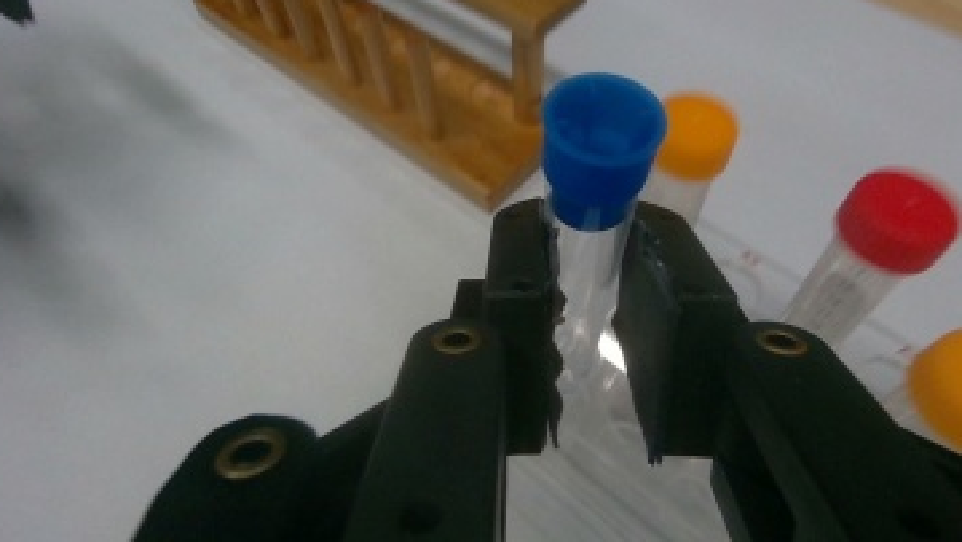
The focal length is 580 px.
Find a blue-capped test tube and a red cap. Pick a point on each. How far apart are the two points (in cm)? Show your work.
Blue-capped test tube: pixel (604, 119), depth ≈ 6.8 cm
Red cap: pixel (896, 218), depth ≈ 11.5 cm
Offset in the image plane ≈ 6.6 cm
Depth offset = 11.5 − 6.8 = 4.7 cm
Total distance = √(offset in the image plane² + depth offset²) = √(6.6² + 4.7²) = 8.1 cm
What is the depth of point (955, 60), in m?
0.339
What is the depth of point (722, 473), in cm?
7.4
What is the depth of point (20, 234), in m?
0.266
